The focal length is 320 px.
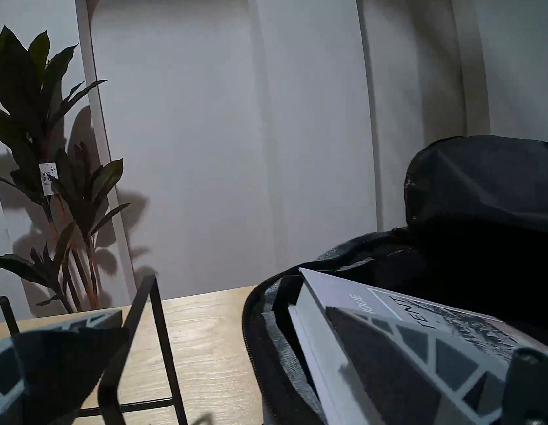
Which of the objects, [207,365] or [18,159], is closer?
[207,365]

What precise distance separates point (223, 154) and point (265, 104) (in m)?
0.32

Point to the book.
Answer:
[330, 379]

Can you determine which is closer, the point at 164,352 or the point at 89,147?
the point at 164,352

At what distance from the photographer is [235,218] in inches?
66.33

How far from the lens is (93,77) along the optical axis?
1351 millimetres

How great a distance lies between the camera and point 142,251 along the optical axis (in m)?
1.59

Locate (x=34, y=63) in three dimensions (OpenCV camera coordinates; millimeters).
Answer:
(-824, -530, 948)

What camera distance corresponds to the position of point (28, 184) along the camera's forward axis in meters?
1.13

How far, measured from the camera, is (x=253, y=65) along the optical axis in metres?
1.59

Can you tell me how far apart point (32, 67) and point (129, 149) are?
59.9cm

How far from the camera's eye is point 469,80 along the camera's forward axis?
72.74 inches

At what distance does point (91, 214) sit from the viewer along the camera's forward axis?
124.1 cm

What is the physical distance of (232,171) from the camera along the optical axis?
1644 mm

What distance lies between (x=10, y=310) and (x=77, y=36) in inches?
57.27

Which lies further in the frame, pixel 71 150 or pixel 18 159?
pixel 71 150

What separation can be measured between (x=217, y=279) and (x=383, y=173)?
3.632 ft

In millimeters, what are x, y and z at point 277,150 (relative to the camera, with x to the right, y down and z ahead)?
(20, -293, 1509)
